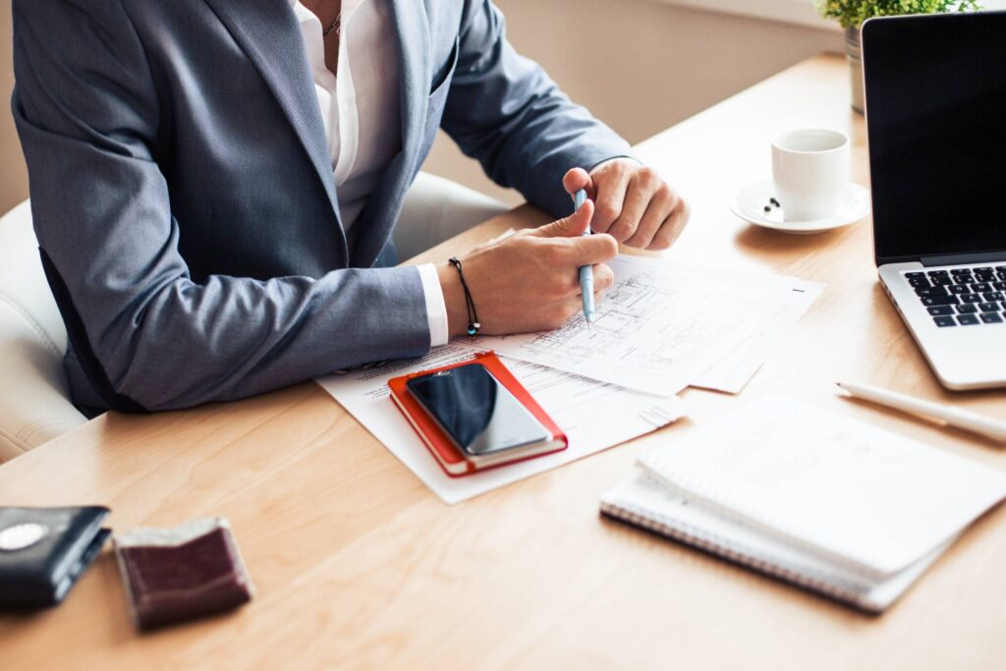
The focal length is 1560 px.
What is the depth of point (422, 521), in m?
1.077
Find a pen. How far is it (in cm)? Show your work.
Location: (586, 268)
Edges: (580, 190), (589, 324)
Size in pixels = sqrt((589 - 580)**2 + (324 - 190)**2) = 134 px
True size ~ 11.2 cm
Depth = focal length * true size / size in pixels = 1560 * 11.2 / 134 = 130.4 cm
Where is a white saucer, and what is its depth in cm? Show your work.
Location: (776, 221)
Edges: (730, 207), (869, 211)
Size in pixels = sqrt((869 - 730)**2 + (211 - 207)**2) = 139 px
True size ~ 13.2 cm
Depth = focal length * true size / size in pixels = 1560 * 13.2 / 139 = 148.1 cm
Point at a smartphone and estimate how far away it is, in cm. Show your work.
Location: (476, 411)
Edges: (413, 378), (547, 444)
Size in pixels = sqrt((547 - 413)**2 + (444 - 378)**2) = 149 px
True size ~ 11.1 cm
Depth = focal length * true size / size in pixels = 1560 * 11.1 / 149 = 116.2 cm
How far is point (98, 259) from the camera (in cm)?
120.8
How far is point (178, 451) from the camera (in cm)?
117.1
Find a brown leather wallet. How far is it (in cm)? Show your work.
Location: (182, 572)
Edges: (122, 574), (245, 569)
Size in pixels = sqrt((245 - 122)**2 + (574 - 569)**2) = 123 px
True size ~ 8.0 cm
Depth = focal length * true size / size in pixels = 1560 * 8.0 / 123 = 101.5 cm
